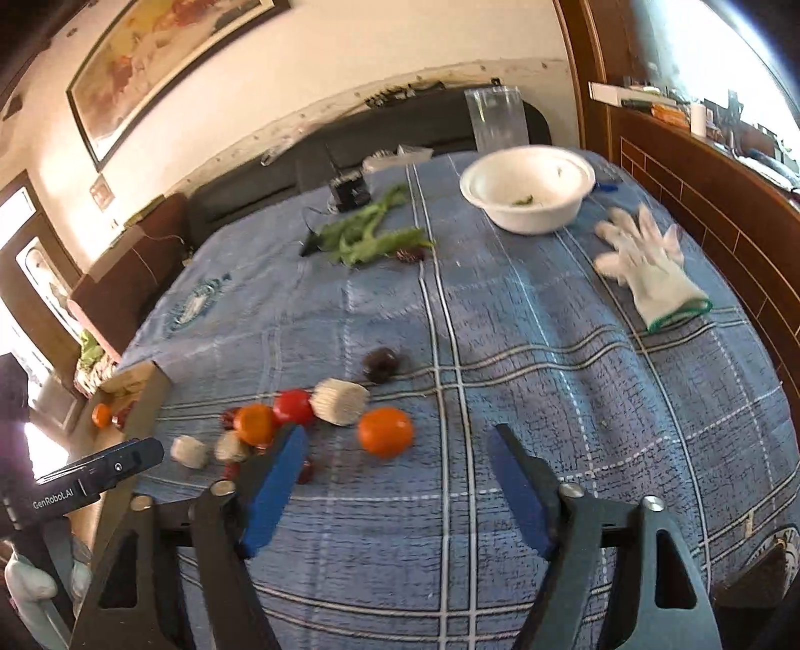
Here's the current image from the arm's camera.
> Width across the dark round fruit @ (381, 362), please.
26 mm
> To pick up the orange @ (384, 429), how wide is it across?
32 mm
